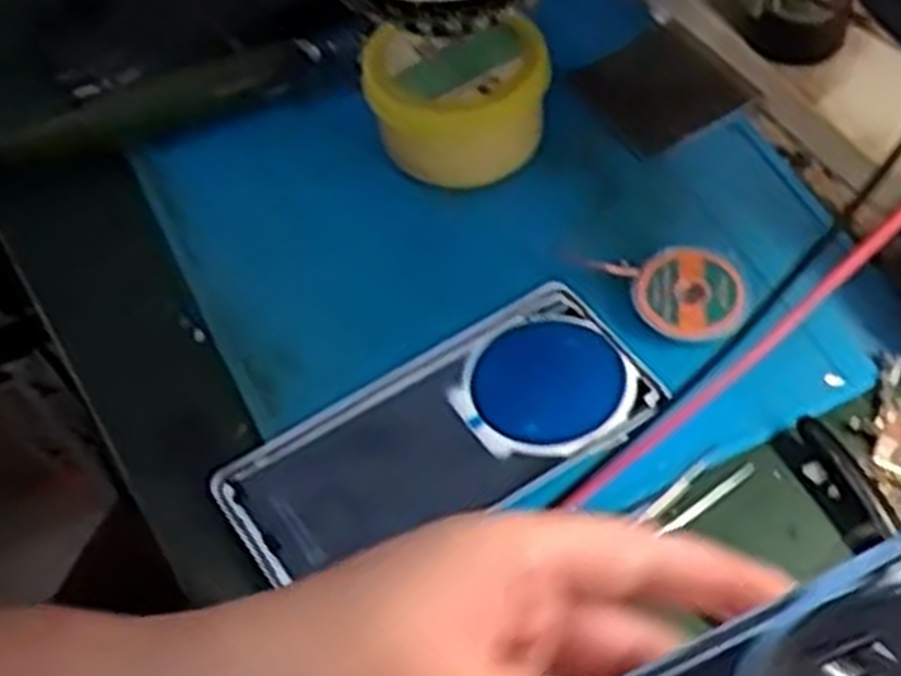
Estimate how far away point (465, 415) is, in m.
0.426
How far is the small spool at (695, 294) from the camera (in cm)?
45.5
